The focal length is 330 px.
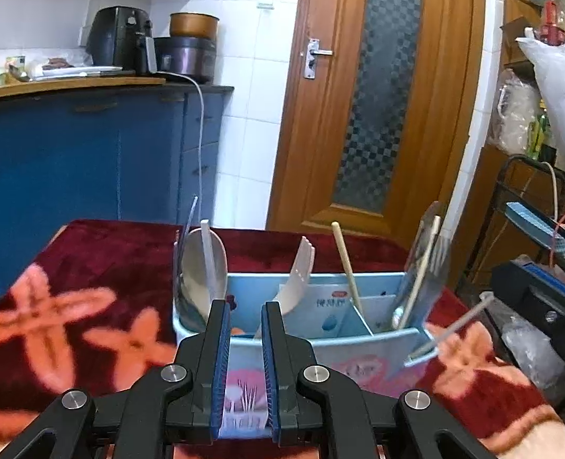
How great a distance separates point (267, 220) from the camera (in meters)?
1.65

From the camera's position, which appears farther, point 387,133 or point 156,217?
point 387,133

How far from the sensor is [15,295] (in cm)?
25.2

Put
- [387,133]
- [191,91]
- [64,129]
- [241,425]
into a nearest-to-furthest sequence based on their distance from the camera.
1. [241,425]
2. [64,129]
3. [191,91]
4. [387,133]

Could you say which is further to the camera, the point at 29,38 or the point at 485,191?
the point at 485,191

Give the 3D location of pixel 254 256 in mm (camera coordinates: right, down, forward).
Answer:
(-37, 37, 433)

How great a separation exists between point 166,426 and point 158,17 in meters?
1.83

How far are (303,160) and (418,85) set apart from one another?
0.63 metres

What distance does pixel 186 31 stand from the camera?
1163mm

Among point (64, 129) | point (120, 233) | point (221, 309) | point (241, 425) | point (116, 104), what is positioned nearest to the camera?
point (221, 309)

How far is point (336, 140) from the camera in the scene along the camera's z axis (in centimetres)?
137.9

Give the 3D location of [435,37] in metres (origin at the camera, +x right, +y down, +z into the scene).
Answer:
(0.695, -0.832, 1.138)

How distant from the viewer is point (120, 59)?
2.992 feet

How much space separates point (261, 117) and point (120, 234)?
3.936 ft

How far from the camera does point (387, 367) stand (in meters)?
0.20

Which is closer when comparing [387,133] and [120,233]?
[120,233]

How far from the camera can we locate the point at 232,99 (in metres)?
1.47

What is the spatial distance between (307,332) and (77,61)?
1.22m

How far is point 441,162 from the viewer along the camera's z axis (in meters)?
1.35

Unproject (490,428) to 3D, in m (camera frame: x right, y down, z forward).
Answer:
(0.201, 0.184, 0.215)

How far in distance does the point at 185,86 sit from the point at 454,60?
3.780 feet

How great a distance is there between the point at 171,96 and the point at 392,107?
917 millimetres

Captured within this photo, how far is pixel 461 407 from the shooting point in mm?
240
